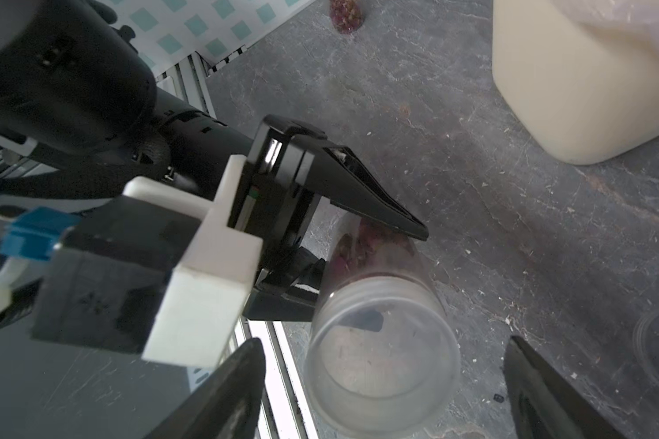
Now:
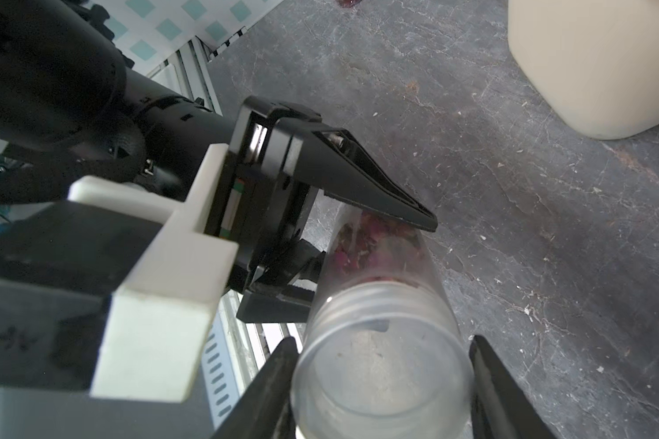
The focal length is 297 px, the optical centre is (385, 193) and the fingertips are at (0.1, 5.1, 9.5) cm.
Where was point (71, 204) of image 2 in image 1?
[128, 198]
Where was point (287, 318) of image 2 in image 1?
[290, 316]
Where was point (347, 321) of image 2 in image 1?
[356, 302]
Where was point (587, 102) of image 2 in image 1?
[562, 132]
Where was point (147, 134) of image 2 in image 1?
[170, 143]
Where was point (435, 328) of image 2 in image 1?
[432, 316]
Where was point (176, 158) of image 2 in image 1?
[195, 166]
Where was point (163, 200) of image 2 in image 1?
[200, 199]
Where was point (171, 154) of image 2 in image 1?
[191, 162]
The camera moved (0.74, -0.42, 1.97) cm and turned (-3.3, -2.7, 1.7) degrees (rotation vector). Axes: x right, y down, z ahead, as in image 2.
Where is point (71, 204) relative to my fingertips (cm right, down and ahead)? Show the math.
Same point in image 1: (128, 198)
Lens distortion: small
With the camera's turn undone = (128, 198) rotated by (3.3, 2.7, -1.7) degrees = (152, 188)
Disparity in x = 152 - 71 = 81 px
Pixels from centre = 152 - 385 = -233 px
Depth = (focal length * move right - pixels from centre * move ahead) / disparity = (297 * 0.74 - (-233) * 1.97) / 81 = (219.78 - (-459.01)) / 81 = 678.79 / 81 = 8.4 cm
Right of the camera = (x - centre x) * depth / focal length = (71 - 385) * 8.4 / 297 = -8.9 cm
Down from the camera = (y - centre y) * depth / focal length = (204 - 193) * 8.4 / 297 = 0.3 cm
From the fingertips = (right, down, depth) - fingertips = (-8.9, 0.3, 8.4) - (0.1, 5.1, 9.5) = (-9.0, -4.8, -1.1) cm
If I closed now, would that point be between the fingertips? no
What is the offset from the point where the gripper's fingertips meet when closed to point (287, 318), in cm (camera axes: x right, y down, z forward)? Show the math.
Same point in image 1: (290, 316)
Lens distortion: small
With the camera's turn undone = (290, 316) rotated by (3.3, 2.7, -1.7) degrees = (310, 297)
Disparity in x = 310 - 287 = 23 px
Pixels from centre = 310 - 385 = -75 px
Depth = (focal length * move right - pixels from centre * move ahead) / disparity = (297 * 0.74 - (-75) * 1.97) / 23 = (219.78 - (-147.75)) / 23 = 367.53 / 23 = 16.0 cm
Right of the camera ≈ -5.3 cm
Down from the camera ≈ 6.3 cm
From the fingertips = (right, down, depth) - fingertips = (-5.3, 6.3, 16.0) - (0.1, 5.1, 9.5) = (-5.4, 1.2, 6.5) cm
If I closed now, would that point be between the fingertips? no
